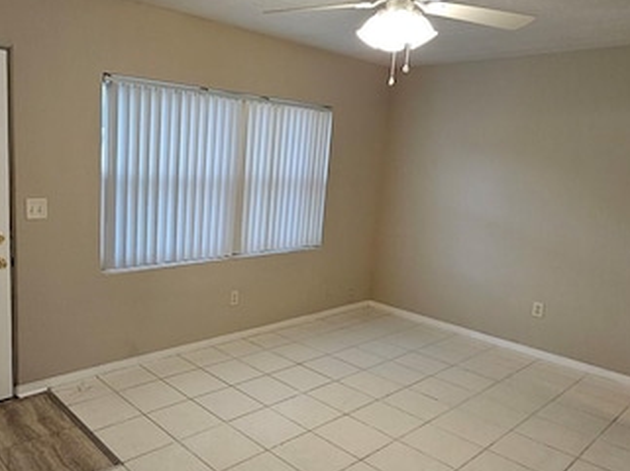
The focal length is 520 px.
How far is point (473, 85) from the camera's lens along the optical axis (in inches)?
184

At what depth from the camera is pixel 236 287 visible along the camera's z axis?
405cm

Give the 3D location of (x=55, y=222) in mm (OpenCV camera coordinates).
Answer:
(-1532, -75, 2806)

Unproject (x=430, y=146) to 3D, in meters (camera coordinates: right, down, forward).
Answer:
(0.97, -0.80, 4.95)

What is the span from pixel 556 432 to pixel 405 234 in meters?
2.27

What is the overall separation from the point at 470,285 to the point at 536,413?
1.46m

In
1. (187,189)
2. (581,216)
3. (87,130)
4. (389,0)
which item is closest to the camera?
(389,0)

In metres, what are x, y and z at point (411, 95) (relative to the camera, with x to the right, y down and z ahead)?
(0.82, -1.29, 5.03)

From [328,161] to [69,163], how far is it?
2.42m

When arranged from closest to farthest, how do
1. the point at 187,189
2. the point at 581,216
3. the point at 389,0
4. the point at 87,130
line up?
the point at 389,0 → the point at 87,130 → the point at 187,189 → the point at 581,216

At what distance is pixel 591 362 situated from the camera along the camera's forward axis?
4.26 m

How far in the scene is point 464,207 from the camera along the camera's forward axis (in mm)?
4795

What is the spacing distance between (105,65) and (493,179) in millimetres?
3218

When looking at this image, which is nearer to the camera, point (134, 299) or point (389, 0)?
point (389, 0)

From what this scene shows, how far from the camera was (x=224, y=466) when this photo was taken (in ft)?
8.03

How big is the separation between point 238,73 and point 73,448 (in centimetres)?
266

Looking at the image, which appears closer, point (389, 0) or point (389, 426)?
point (389, 0)

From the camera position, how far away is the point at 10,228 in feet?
8.58

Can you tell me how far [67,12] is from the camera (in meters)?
2.67

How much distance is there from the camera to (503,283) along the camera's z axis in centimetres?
462

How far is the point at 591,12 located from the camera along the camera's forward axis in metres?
3.22

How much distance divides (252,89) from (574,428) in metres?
2.99
